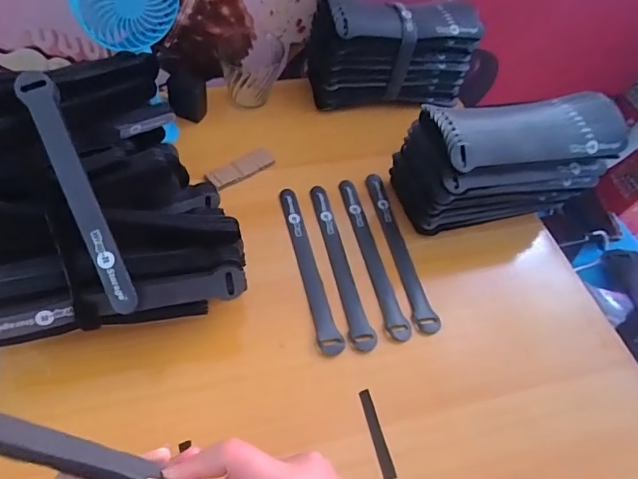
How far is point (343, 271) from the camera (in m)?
0.481
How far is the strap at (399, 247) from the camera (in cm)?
49.9
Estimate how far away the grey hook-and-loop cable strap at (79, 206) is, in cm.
36.2
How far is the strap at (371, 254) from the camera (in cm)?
49.1
